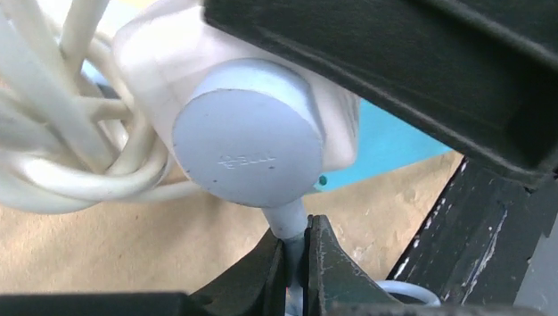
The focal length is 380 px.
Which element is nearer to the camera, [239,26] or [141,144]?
[239,26]

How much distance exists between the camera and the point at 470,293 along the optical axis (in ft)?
0.927

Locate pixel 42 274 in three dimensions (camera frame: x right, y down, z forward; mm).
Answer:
(-102, 51, 179)

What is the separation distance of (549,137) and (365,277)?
51mm

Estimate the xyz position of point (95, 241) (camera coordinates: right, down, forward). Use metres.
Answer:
(-0.085, 0.039, 0.190)

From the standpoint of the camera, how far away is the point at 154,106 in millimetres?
95

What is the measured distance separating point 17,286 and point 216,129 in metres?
0.146

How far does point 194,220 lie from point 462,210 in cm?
21.6

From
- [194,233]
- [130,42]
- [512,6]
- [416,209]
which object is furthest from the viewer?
[416,209]

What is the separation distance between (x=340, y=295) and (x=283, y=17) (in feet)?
0.191

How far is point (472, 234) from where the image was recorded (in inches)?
11.81

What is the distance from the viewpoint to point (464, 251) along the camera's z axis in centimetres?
29.2

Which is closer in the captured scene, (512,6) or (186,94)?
(512,6)

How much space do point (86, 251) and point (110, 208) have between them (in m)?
0.022

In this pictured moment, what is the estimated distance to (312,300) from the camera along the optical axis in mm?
79

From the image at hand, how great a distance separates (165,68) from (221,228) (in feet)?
0.460

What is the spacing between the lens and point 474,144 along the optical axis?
7.5 cm

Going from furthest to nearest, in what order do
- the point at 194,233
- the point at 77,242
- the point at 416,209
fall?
the point at 416,209 → the point at 194,233 → the point at 77,242

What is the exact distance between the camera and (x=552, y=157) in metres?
0.070

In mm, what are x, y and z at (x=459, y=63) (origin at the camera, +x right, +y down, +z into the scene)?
(37, -19, 75)

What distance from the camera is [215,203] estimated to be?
0.218 metres

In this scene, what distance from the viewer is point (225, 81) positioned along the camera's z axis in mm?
79

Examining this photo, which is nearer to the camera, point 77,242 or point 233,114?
point 233,114
